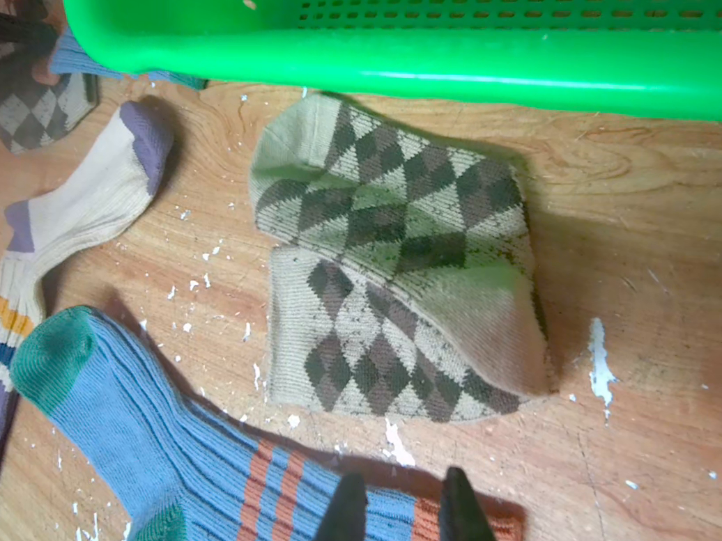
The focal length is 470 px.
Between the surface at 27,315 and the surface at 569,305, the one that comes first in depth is the surface at 569,305.
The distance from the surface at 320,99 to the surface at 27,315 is 26.4 cm.
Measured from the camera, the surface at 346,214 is 20.9 cm away.
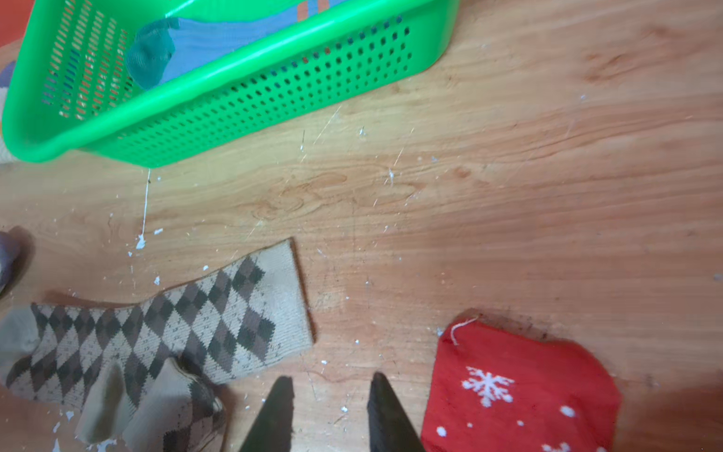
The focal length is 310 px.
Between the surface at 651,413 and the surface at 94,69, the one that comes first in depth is the surface at 651,413.
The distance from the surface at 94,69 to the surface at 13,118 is 9.7 cm.
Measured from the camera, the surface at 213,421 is 20.5 cm away.
